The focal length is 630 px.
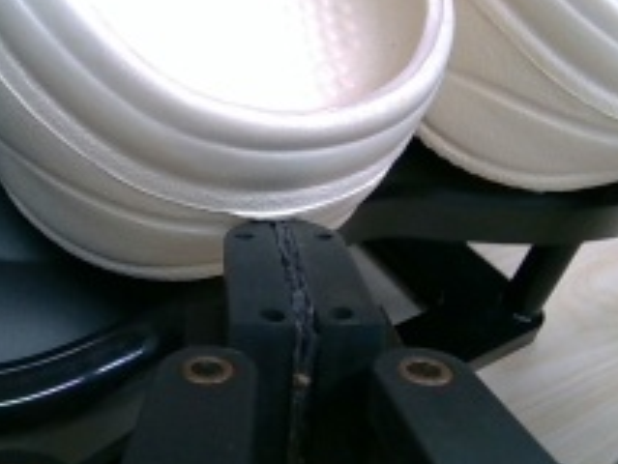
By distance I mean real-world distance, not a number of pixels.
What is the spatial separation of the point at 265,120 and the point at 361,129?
1.8 centimetres

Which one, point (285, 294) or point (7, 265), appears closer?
point (285, 294)

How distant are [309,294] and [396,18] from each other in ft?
0.268

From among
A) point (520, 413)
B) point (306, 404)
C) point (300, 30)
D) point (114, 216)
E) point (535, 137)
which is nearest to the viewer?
point (306, 404)

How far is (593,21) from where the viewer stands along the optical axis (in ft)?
0.454

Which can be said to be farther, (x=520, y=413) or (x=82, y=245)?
(x=520, y=413)

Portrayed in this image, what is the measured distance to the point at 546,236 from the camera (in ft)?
0.658

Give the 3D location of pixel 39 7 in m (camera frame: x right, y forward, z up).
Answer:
(-0.037, 0.083, 0.031)

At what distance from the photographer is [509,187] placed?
18.9 centimetres

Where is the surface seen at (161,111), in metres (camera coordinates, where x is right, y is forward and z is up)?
(-0.022, 0.089, 0.017)

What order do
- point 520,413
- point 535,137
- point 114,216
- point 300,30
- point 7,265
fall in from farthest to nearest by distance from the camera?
point 520,413 → point 535,137 → point 300,30 → point 7,265 → point 114,216

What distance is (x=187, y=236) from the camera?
0.105m

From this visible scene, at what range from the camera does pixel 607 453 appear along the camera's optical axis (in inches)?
10.54

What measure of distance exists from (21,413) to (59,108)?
55 millimetres

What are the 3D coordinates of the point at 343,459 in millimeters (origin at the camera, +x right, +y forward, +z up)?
(4, 82, -30)

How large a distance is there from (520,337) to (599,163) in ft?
0.446

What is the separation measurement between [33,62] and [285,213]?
4.9 centimetres

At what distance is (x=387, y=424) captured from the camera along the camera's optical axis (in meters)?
0.068

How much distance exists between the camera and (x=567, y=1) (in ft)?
0.443

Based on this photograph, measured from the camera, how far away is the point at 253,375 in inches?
2.70

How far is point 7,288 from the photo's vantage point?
0.394 feet

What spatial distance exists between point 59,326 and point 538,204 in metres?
0.138

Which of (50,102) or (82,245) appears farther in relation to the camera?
(82,245)
